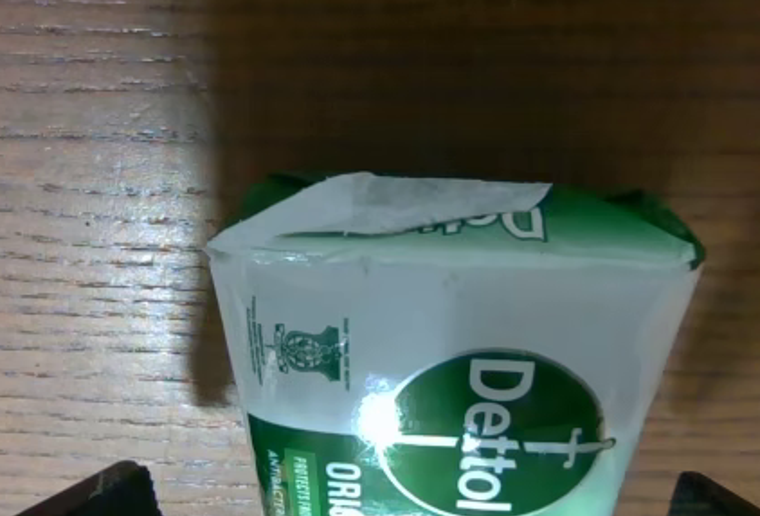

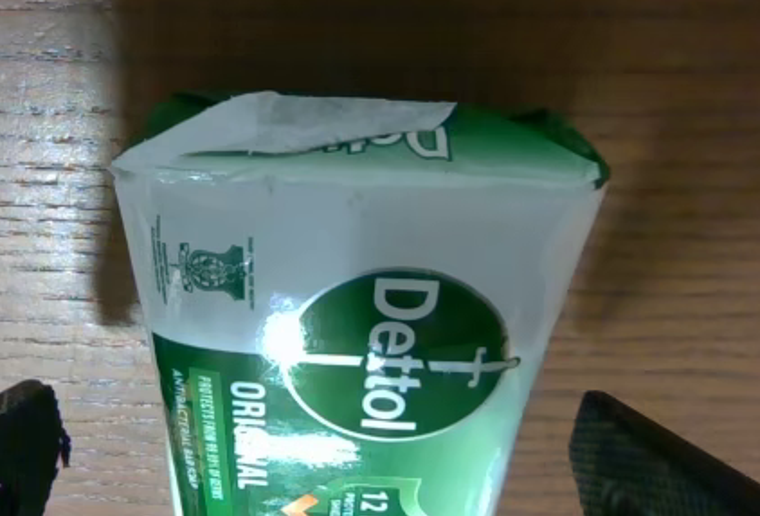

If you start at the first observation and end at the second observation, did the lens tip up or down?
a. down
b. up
a
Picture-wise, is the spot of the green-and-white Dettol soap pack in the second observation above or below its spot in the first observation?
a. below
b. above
b
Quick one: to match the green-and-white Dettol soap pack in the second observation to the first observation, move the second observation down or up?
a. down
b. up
a
